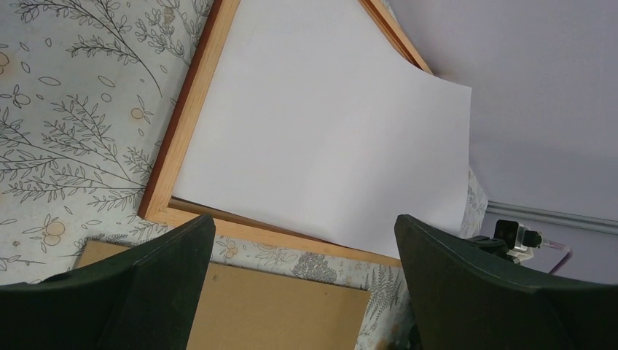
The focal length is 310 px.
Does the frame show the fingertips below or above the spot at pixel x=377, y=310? Above
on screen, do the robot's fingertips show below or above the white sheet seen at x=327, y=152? Below
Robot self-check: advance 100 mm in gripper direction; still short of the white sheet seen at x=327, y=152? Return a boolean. True
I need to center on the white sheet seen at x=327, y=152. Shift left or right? Right
